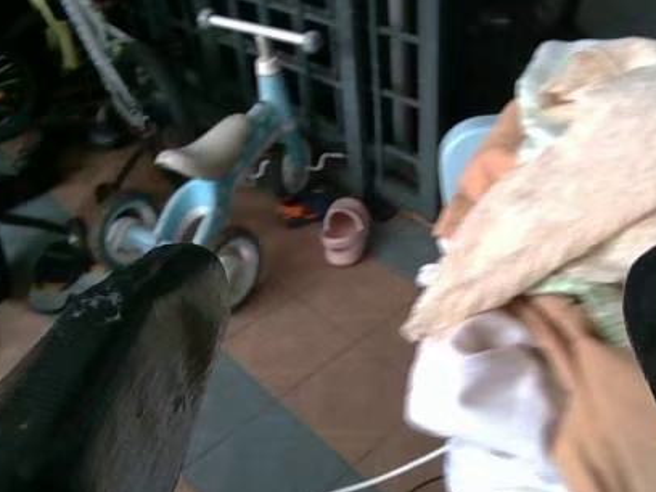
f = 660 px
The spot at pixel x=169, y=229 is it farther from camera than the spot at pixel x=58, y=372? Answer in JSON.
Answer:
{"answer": true}
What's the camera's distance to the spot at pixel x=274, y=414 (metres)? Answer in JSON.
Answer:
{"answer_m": 1.14}
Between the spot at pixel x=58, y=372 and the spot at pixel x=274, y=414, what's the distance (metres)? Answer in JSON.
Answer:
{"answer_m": 1.11}
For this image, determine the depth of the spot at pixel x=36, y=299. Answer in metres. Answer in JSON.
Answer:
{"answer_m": 1.41}
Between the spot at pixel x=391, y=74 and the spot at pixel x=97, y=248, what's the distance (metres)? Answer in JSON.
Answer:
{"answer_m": 0.71}
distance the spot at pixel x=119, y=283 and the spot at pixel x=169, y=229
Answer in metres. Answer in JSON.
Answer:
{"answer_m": 1.36}
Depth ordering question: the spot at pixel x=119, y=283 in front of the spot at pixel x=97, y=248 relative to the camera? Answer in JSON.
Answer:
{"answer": true}
